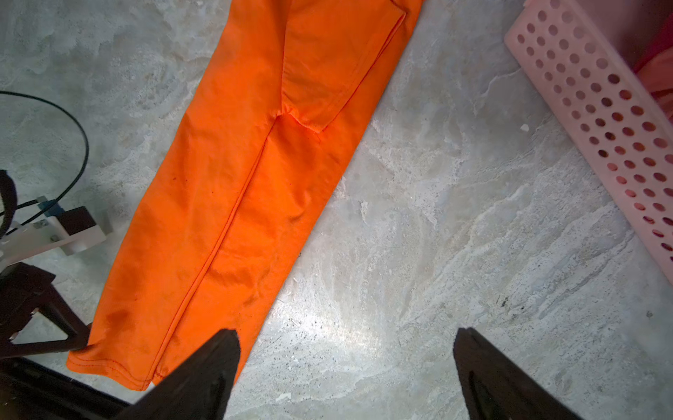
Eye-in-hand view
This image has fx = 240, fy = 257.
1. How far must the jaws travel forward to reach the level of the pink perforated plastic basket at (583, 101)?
Something like 15.9cm.
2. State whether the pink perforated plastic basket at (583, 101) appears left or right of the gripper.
Right, as far as I can tell.
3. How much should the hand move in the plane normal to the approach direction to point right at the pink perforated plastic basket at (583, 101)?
The gripper should go 20.6cm right and 7.4cm up.
